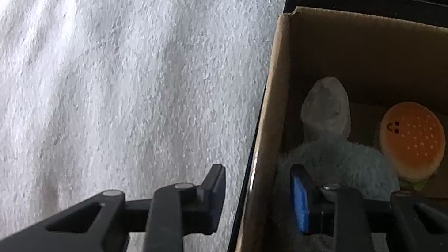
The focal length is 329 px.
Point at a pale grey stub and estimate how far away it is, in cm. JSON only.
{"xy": [327, 104], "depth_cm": 18.7}
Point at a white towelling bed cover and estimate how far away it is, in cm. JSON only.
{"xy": [108, 20], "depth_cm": 31.4}
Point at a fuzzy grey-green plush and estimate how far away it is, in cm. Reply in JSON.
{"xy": [351, 157], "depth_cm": 15.4}
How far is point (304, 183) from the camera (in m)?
0.11
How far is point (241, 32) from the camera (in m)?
0.28
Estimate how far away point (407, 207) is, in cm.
8.2
